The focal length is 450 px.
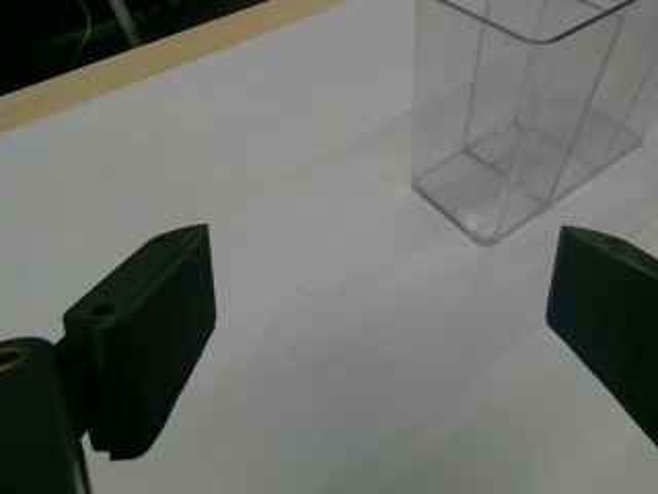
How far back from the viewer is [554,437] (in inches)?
6.19

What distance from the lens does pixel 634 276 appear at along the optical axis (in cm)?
7.7

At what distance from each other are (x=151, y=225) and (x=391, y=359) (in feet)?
0.49

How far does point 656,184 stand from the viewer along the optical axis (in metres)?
0.22

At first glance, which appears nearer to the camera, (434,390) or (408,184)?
(434,390)

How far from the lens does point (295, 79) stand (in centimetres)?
31.7

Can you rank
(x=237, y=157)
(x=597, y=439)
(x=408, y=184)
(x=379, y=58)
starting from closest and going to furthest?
(x=597, y=439), (x=408, y=184), (x=237, y=157), (x=379, y=58)

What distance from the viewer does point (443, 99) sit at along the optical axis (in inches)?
7.12

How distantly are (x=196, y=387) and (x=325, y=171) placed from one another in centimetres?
13.4

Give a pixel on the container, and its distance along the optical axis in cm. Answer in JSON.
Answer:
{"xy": [543, 114], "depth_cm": 15.8}

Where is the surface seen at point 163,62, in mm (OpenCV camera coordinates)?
(-141, -158, 390)

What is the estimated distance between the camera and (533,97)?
14.8 cm

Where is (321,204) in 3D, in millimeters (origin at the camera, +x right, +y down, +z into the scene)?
(-3, -23, 241)

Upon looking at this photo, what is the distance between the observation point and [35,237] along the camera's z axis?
0.816ft

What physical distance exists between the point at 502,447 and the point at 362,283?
8.9 centimetres

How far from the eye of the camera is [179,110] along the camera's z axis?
1.013 feet

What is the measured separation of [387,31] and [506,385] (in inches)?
11.11

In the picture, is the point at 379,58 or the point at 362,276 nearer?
the point at 362,276
